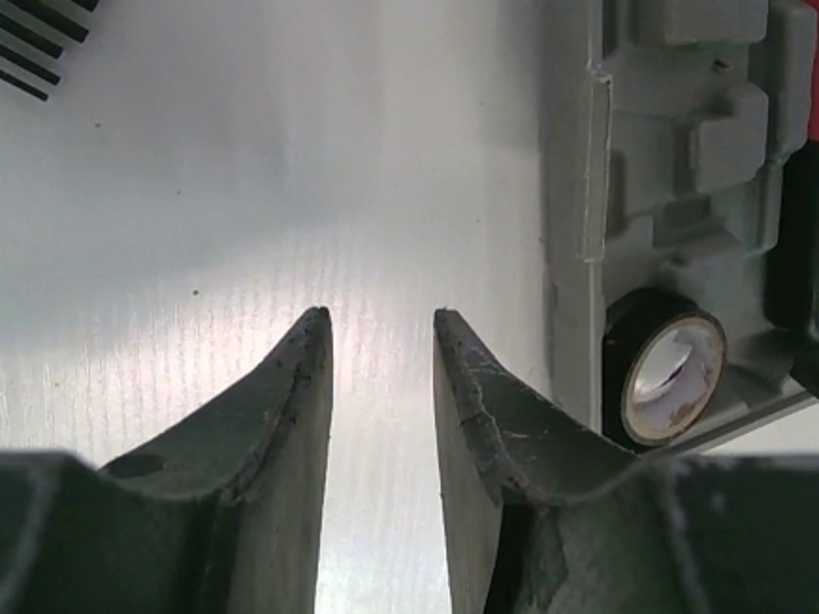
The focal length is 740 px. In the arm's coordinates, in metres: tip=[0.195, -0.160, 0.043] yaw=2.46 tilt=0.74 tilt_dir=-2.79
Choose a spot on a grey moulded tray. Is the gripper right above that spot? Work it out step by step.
Grey moulded tray: at (680, 29)
Going straight down, the gripper lands at: (320, 280)
Offset right in the picture: about 0.088 m
Offset up in the picture: about 0.060 m
Picture right, in the arm's axes = (cos(yaw), sin(yaw)) = (cos(2.46), sin(2.46)) = (-0.777, 0.630)
Picture up, in the arm's axes = (-sin(yaw), cos(yaw)) = (-0.630, -0.777)
Move = offset right * picture right + offset up * picture up = 0.088 * (-0.777, 0.630) + 0.060 * (-0.630, -0.777) = (-0.106, 0.009) m
Goal = tip + move = (0.195, -0.160) + (-0.106, 0.009) = (0.089, -0.151) m
Distance to move = sqrt((-0.106)^2 + 0.009^2) = 0.106 m
Lined up (within 0.02 m)? 0.106 >= 0.02, so no
